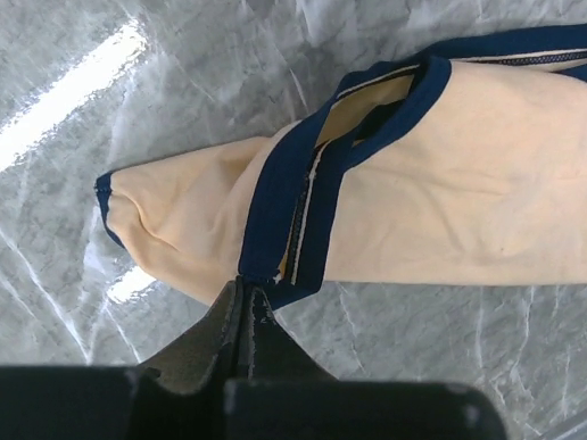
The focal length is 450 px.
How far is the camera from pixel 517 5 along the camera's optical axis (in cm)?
18.6

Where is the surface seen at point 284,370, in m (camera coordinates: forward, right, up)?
(0.077, -0.002, -0.026)

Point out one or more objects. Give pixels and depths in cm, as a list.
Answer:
- underwear (460, 197): 18.8 cm

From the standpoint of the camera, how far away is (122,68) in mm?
164

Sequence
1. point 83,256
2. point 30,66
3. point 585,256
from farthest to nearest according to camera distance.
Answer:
1. point 585,256
2. point 83,256
3. point 30,66

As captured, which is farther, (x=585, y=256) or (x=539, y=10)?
(x=585, y=256)

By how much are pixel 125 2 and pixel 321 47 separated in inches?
2.90

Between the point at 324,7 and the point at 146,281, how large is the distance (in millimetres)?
135

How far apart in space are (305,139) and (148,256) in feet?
0.26

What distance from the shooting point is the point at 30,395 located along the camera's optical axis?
1.20 inches

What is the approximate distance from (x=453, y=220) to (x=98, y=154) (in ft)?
0.49

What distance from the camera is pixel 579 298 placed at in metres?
0.25

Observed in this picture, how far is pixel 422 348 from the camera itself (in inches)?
9.49

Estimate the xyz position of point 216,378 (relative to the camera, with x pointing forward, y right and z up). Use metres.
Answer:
(0.070, -0.012, -0.025)

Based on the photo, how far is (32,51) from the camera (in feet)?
0.51

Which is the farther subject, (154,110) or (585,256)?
(585,256)

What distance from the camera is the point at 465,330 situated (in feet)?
0.79

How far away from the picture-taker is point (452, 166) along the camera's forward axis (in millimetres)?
180
